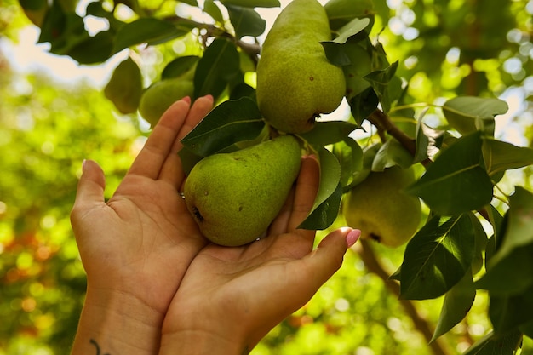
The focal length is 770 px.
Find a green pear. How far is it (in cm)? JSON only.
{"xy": [242, 190], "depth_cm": 63.0}
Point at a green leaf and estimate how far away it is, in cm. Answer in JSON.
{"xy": [437, 258], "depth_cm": 59.0}
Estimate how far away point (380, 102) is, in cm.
64.6
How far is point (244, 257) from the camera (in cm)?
67.5
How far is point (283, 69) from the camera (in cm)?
63.9
